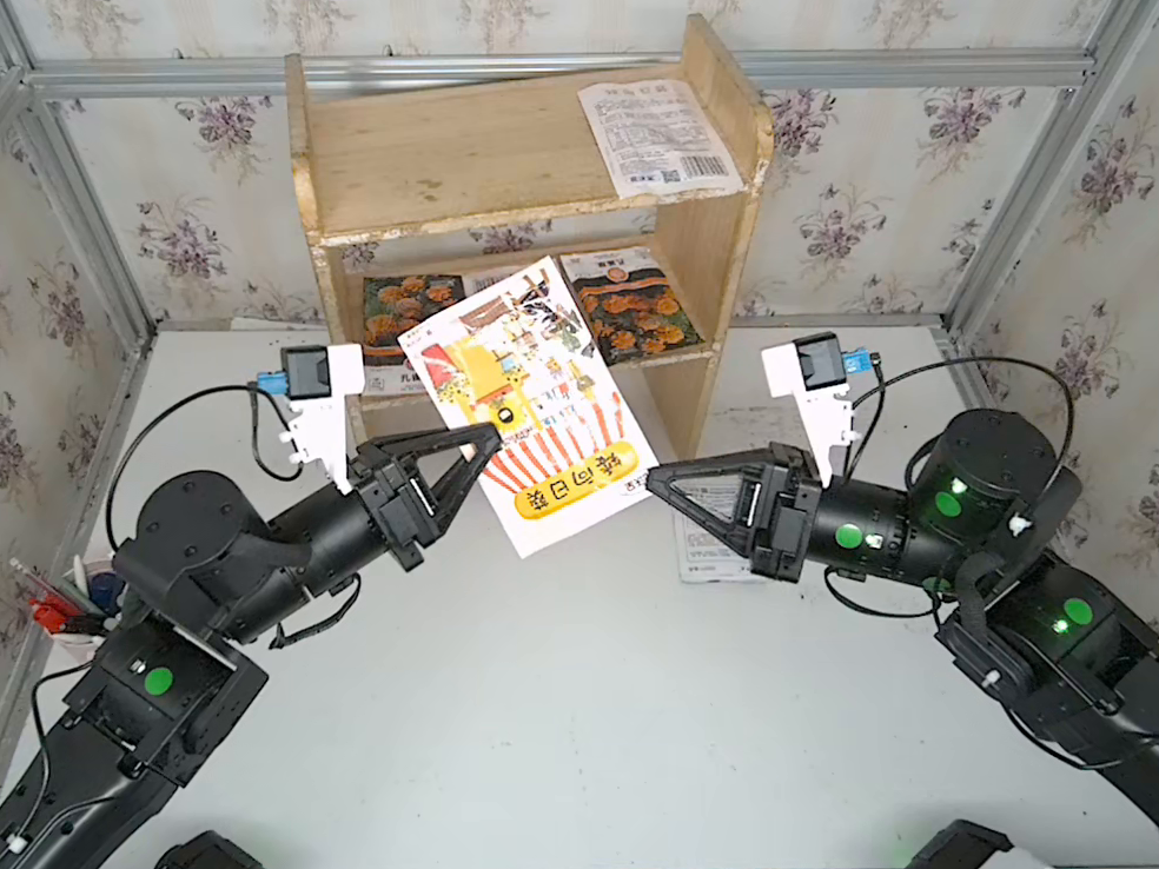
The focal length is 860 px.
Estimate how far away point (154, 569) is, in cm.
43.3
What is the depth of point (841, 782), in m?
0.834
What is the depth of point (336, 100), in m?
0.826
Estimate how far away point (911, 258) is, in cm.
119.6
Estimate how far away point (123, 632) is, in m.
0.503
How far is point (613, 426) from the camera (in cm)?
56.6
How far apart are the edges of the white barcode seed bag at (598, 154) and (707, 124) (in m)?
0.111
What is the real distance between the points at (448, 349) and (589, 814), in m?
0.511
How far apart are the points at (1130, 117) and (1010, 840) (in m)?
0.775
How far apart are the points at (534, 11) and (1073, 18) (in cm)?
59.2
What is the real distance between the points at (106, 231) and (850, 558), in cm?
100.7
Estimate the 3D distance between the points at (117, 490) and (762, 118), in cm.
57.9
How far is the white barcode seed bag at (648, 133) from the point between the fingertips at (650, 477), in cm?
36.4
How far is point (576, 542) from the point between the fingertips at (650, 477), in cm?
6.6
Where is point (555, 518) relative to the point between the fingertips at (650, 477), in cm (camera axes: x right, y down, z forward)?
-6.3, 2.8, 0.7
